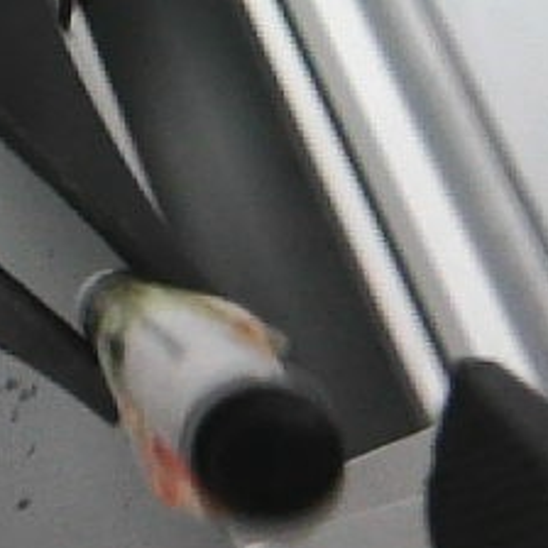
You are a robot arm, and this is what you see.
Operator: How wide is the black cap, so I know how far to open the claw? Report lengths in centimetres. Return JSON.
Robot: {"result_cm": 1.6}
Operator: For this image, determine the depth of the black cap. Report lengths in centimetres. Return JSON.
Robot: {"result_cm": 12.9}
